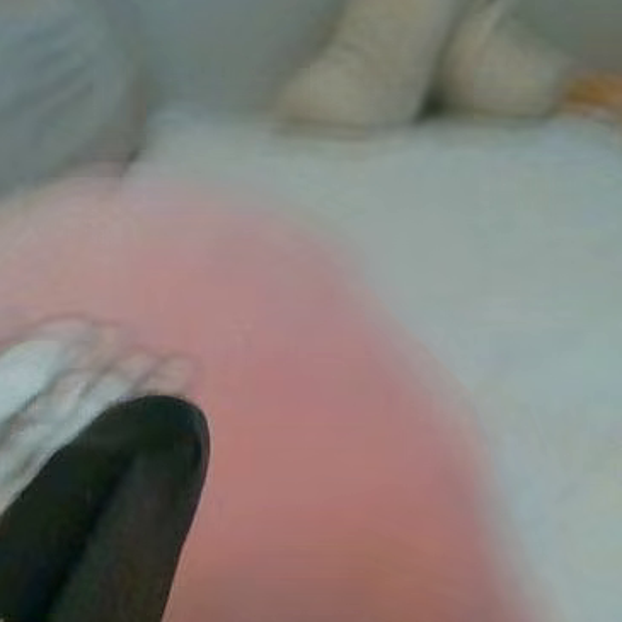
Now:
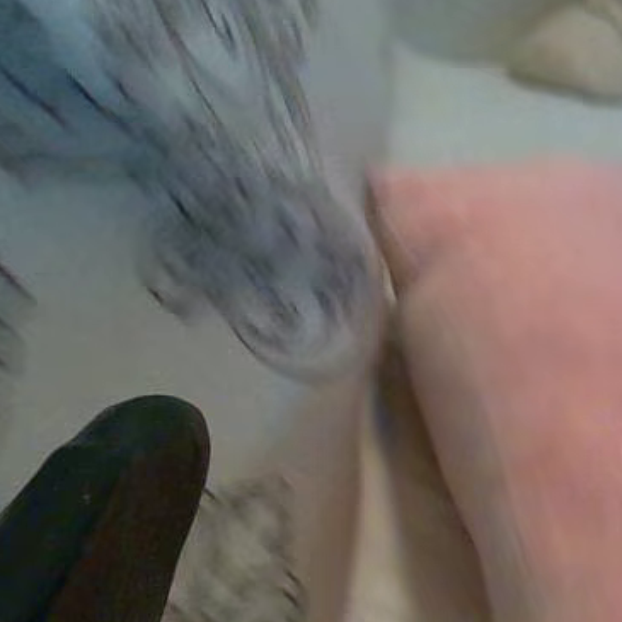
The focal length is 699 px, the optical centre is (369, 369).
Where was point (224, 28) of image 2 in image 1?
out of view
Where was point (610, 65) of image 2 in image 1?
[358, 102]
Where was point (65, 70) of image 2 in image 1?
out of view
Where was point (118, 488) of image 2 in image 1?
on the gripper
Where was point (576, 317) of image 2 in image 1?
[3, 280]
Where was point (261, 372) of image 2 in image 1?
out of view
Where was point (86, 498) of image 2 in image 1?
on the gripper
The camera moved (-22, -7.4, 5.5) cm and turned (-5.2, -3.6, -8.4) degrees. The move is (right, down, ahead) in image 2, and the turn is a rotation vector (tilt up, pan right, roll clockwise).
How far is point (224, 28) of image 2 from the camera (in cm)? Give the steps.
Match in image 1: out of view, so can't triangulate
Estimated depth ≈ 21.4 cm
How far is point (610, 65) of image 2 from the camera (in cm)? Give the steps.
Match in image 1: (358, 102)
Lens distortion: small
Without the rotation = (358, 102) rotated by (5.2, 3.6, 8.4) degrees = (448, 30)
Disparity in x = 448 − 610 = -162 px
Pixels from centre = 448 − 369 = 79 px
Depth = (focal length × move right − pixels from centre × move ahead) / disparity = (699 × (-22) − 79 × 5.5) / (-162) = (-15378 − 434.5) / (-162) = -15812.5 / (-162) = 97.6 cm
